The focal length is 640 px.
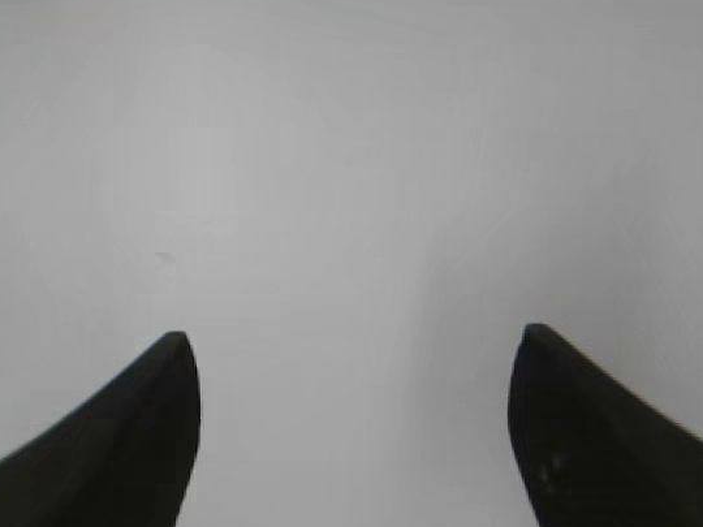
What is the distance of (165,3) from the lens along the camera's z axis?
338 mm

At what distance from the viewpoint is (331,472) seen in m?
0.366

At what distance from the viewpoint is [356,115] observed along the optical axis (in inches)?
13.49

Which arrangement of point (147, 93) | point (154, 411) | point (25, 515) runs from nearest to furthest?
point (25, 515) < point (154, 411) < point (147, 93)

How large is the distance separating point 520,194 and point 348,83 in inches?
4.35

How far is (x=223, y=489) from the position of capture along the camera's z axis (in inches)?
14.50

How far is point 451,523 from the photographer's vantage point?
367 millimetres

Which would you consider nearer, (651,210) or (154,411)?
(154,411)

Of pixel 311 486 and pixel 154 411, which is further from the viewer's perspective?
pixel 311 486

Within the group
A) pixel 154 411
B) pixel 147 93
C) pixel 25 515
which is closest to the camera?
pixel 25 515

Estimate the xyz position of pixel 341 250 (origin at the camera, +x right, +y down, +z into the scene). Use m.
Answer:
(-0.005, -0.007, 0.351)

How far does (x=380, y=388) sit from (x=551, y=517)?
0.255m

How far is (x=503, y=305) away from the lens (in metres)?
0.353

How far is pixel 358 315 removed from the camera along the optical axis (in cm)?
35.5

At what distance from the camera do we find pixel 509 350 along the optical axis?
0.356m

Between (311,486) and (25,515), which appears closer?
(25,515)

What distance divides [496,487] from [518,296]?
0.360 ft

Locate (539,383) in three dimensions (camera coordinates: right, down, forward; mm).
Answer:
(32, 20, 108)

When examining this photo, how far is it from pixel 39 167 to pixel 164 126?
7.1 cm

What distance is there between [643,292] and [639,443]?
296mm

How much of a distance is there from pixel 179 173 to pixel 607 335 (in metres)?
0.251

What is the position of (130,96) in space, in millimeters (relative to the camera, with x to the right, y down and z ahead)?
(-118, -89, 345)

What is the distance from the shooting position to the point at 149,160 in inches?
13.72
